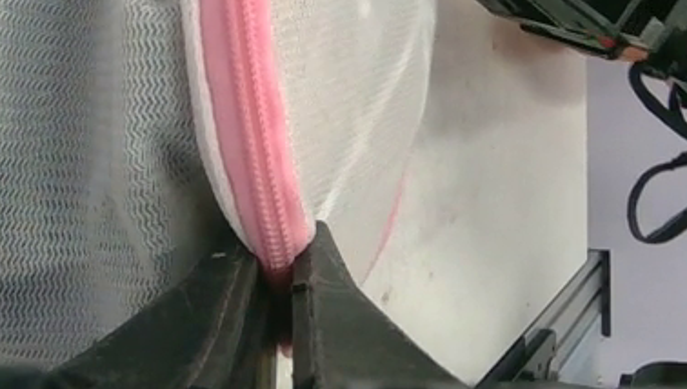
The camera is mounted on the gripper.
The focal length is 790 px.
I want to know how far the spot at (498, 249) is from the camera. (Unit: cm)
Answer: Roughly 54.5 centimeters.
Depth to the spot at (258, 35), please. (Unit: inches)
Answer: 4.3 inches.
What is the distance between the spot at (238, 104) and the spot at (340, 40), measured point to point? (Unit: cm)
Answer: Straight line: 3.7 centimeters.
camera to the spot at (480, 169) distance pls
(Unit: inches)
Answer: 19.9 inches from the camera.
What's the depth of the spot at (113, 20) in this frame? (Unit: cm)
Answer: The depth is 10.9 centimeters.
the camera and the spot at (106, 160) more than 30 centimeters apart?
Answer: no
